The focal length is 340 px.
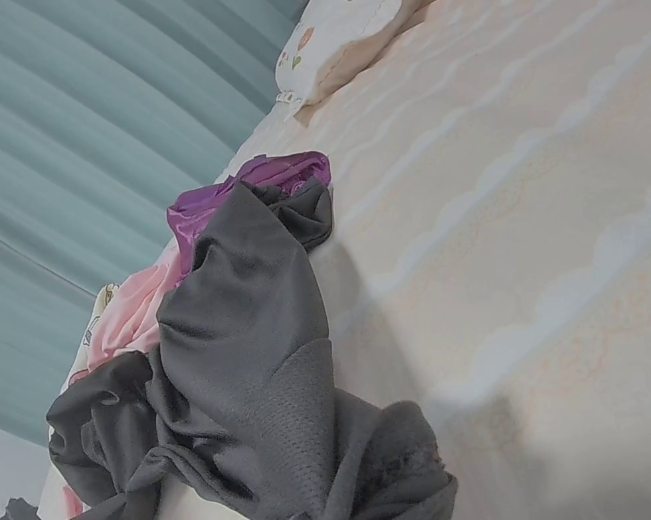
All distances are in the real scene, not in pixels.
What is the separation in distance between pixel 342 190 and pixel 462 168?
112mm

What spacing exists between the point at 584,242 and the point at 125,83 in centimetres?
159.4

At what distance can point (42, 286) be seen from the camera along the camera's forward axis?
147.7cm

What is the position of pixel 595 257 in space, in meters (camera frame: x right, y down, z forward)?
(0.091, -0.005, 0.099)

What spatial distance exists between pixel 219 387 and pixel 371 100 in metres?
0.334

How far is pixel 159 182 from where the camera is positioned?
4.705 ft

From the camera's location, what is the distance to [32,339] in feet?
5.215

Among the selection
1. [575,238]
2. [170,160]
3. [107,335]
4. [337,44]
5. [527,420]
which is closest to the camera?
[527,420]

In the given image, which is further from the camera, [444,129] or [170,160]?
[170,160]

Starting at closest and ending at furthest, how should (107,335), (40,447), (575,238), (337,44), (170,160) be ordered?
(575,238), (107,335), (337,44), (170,160), (40,447)

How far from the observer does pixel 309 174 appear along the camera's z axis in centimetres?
31.4

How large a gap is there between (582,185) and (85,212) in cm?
175.5

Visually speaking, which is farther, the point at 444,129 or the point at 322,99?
the point at 322,99

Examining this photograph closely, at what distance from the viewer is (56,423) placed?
0.240 metres

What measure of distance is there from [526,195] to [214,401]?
170 mm

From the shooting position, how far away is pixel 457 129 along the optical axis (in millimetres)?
209

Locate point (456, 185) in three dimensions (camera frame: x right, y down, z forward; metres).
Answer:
(0.068, -0.041, 0.177)

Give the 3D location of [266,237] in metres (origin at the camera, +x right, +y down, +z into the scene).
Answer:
(-0.037, -0.015, 0.216)

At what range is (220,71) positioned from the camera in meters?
1.310

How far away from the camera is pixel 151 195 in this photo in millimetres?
1452

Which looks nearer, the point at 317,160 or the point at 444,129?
the point at 444,129

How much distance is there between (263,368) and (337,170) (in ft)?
0.703

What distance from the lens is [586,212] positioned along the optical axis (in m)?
0.112
